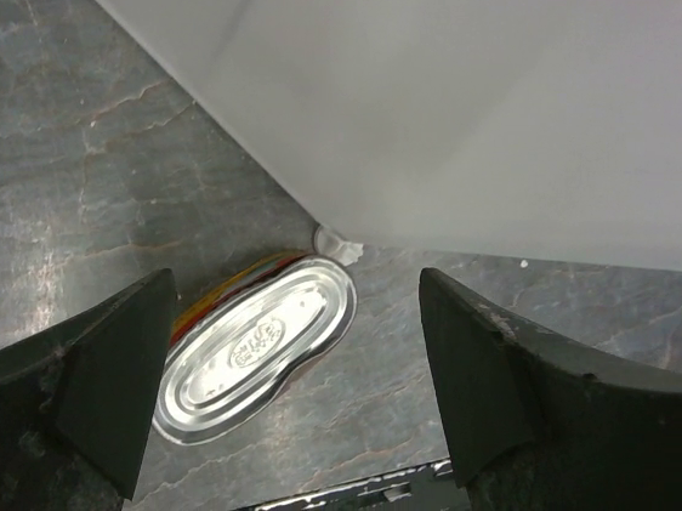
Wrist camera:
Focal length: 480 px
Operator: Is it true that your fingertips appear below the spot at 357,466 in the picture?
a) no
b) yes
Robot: a
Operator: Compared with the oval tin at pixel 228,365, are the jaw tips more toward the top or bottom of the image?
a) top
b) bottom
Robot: a
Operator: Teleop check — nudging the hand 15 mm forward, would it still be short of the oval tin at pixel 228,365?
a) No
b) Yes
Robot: b
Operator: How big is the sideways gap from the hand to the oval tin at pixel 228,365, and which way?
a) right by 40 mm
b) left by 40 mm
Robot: b
